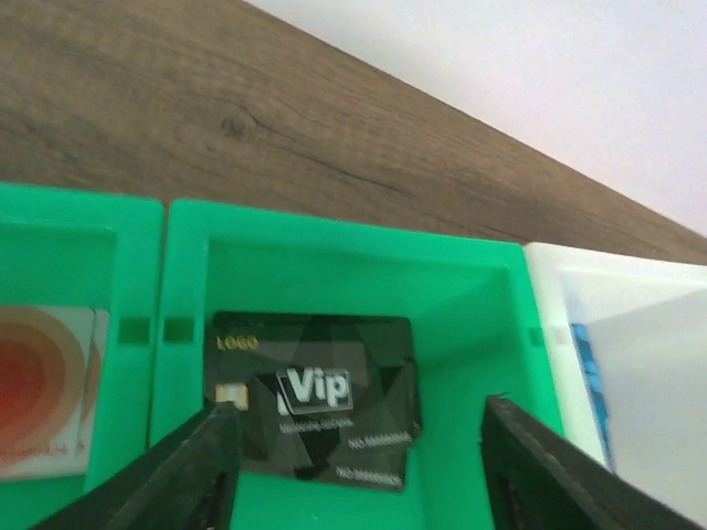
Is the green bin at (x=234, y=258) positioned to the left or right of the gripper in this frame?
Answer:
Left for the green bin at (x=234, y=258).
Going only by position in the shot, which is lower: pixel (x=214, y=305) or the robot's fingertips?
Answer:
In the shot, the robot's fingertips appear lower than pixel (x=214, y=305).
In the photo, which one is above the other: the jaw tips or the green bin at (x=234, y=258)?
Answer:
In the photo, the green bin at (x=234, y=258) is above the jaw tips.
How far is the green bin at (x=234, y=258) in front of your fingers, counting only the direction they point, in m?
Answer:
0.052 m in the pointing direction.
